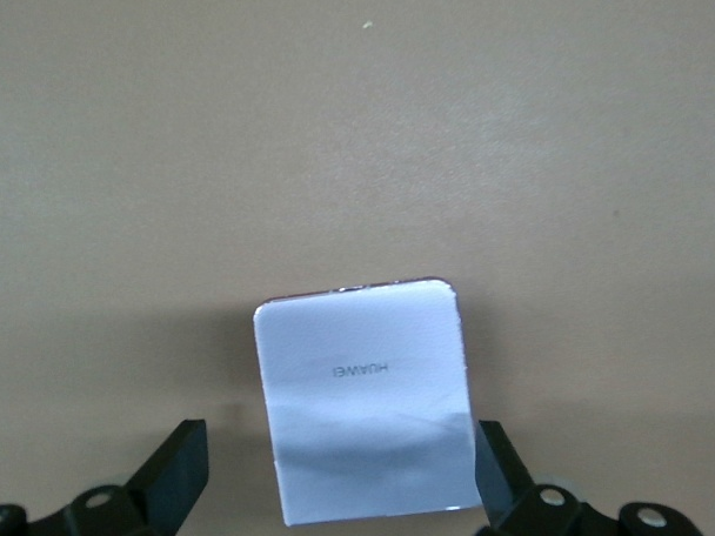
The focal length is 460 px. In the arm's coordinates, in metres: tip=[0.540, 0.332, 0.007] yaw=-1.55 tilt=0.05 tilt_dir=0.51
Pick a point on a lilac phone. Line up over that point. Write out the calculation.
Lilac phone: at (365, 401)
Going straight down, the gripper lands at: (341, 431)
Offset right in the image ≈ 0.008 m
Offset up in the image ≈ 0.011 m
Image right, in the arm's axes = (cos(yaw), sin(yaw)) = (cos(-1.55), sin(-1.55)) = (0.021, -1.000)
Image up, in the arm's axes = (-sin(yaw), cos(yaw)) = (1.000, 0.021)
Move = offset right · image right + offset up · image up = 0.008 · (0.021, -1.000) + 0.011 · (1.000, 0.021) = (0.011, -0.008) m
New position = tip + move = (0.540, 0.332) + (0.011, -0.008) = (0.551, 0.324) m
Length of the move = √(0.011² + (-0.008)²) = 0.014 m
Lined up before moving (within 0.02 m)? 0.014 < 0.02, so yes
